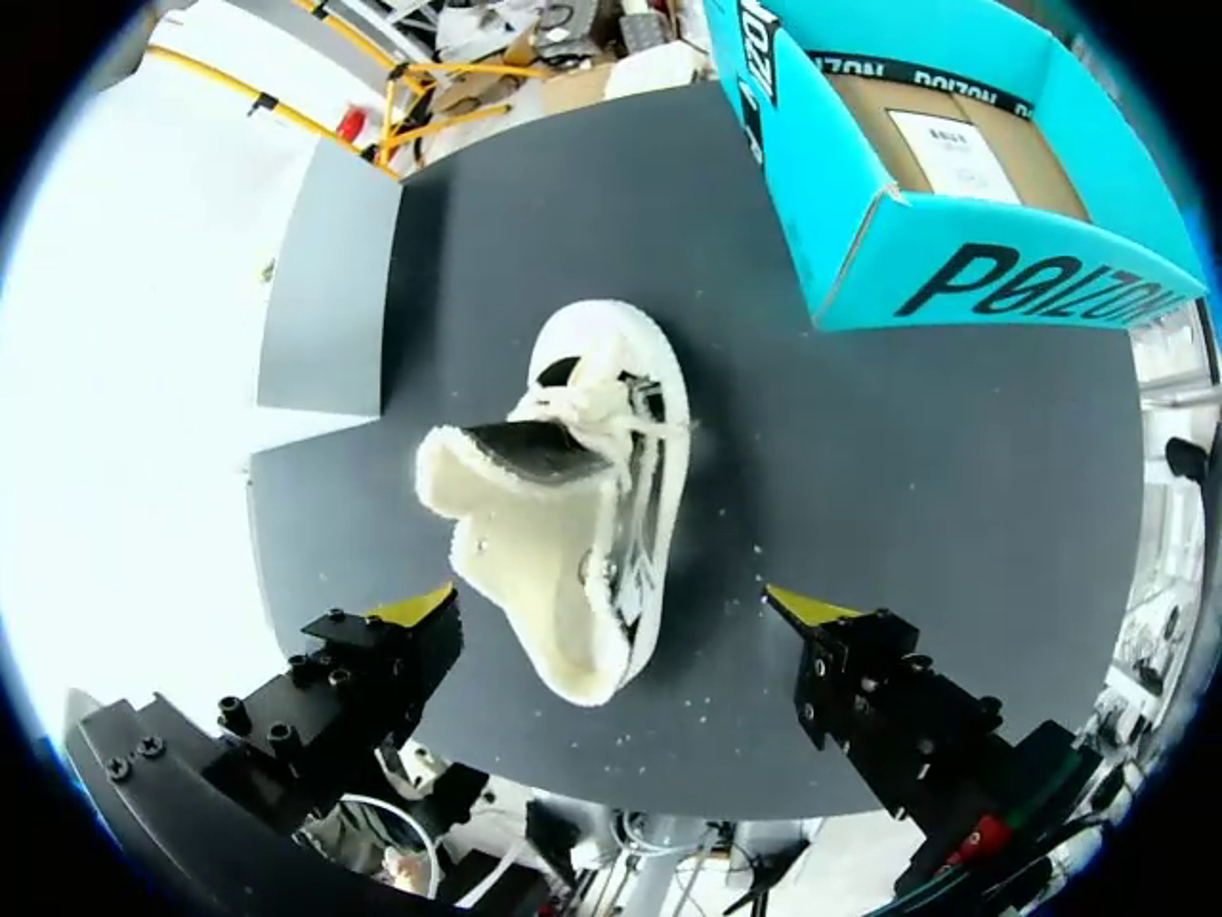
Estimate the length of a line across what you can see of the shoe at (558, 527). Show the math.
Real size ≈ 15.8 cm
Endpoints: (487, 596), (688, 405)
Size in the image = √((688 − 487)² + (596 − 405)²) = 277 px
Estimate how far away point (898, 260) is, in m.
0.127
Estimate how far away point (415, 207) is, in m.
0.348
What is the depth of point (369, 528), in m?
0.357
